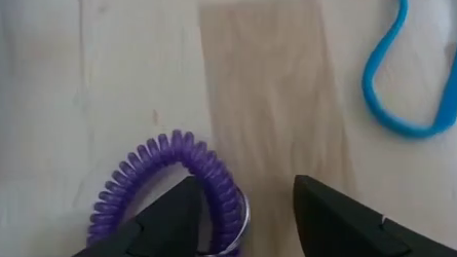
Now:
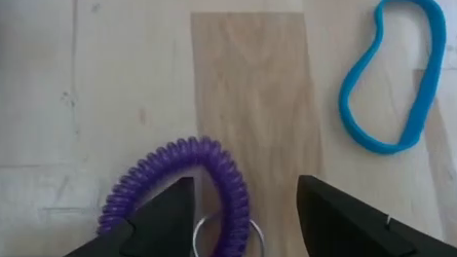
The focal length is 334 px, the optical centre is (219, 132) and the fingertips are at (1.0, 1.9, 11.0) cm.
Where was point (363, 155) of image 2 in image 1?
[394, 141]
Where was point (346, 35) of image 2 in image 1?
[367, 13]
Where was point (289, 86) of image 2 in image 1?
[306, 74]
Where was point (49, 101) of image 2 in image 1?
[61, 105]
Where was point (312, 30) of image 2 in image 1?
[329, 11]
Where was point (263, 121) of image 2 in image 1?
[281, 113]
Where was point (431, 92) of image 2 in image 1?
out of view
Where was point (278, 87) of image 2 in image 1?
[295, 76]
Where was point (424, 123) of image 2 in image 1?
out of view
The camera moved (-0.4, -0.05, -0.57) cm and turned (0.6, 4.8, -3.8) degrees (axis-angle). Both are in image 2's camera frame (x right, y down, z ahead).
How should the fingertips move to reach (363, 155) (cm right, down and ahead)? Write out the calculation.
In image 1: (394, 141)
Lens distortion: small
Without the rotation = (394, 141) rotated by (-0.6, -4.8, 3.8) degrees = (359, 154)
Parallax in x = 359 - 363 = -4 px, too small to triangulate
Depth by eye ≈ 12.6 cm
Right of the camera = (x - centre x) * depth / focal length = (363 - 219) * 12.6 / 334 = 5.4 cm
Down from the camera = (y - centre y) * depth / focal length = (155 - 132) * 12.6 / 334 = 0.9 cm
Offset = (right, down, depth) - fingertips = (5.4, 0.9, 12.6) - (1.0, 1.9, 11.0) = (4.4, -1.0, 1.6) cm
Between the fingers? no
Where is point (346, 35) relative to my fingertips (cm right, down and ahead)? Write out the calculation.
In image 1: (367, 13)
Lens distortion: small
Without the rotation = (367, 13) rotated by (-0.6, -4.8, 3.8) degrees = (341, 30)
Parallax in x = 341 - 346 = -5 px, too small to triangulate
Depth by eye ≈ 13.5 cm
Right of the camera = (x - centre x) * depth / focal length = (346 - 219) * 13.5 / 334 = 5.1 cm
Down from the camera = (y - centre y) * depth / focal length = (35 - 132) * 13.5 / 334 = -3.9 cm
Offset = (right, down, depth) - fingertips = (5.1, -3.9, 13.5) - (1.0, 1.9, 11.0) = (4.1, -5.8, 2.5) cm
Between the fingers? no
